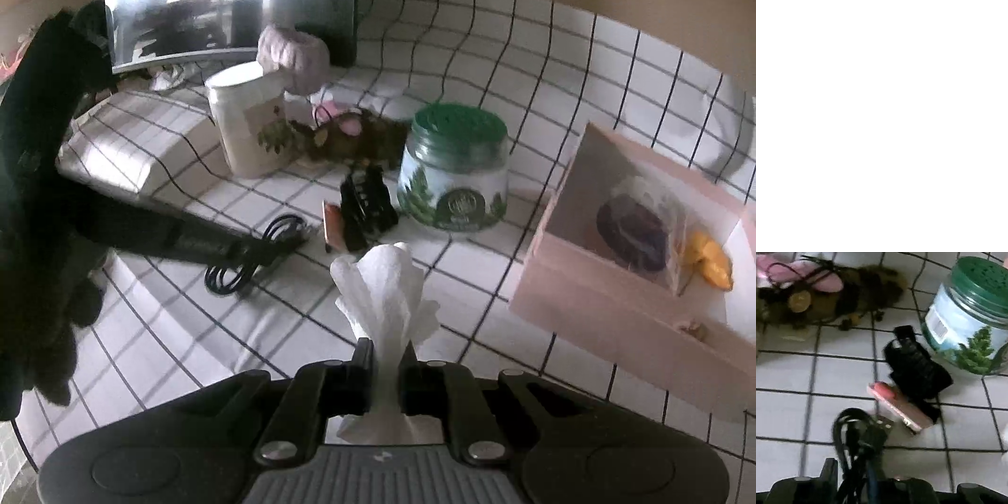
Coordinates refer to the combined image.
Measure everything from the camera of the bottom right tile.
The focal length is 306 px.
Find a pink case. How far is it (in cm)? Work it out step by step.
Position in the image: (899, 410)
Opposite edges: (874, 382), (924, 429)
Size in pixels = √((924 - 874)² + (429 - 382)²) = 69 px
Actual size ≈ 4.9 cm
Distance from the camera = focal length × actual size / size in pixels = 306 × 4.9 / 69 = 21.7 cm
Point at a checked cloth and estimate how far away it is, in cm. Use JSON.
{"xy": [767, 407], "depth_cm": 20.4}
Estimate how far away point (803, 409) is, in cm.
20.7
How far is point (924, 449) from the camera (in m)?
0.20
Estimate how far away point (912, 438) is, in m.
0.20
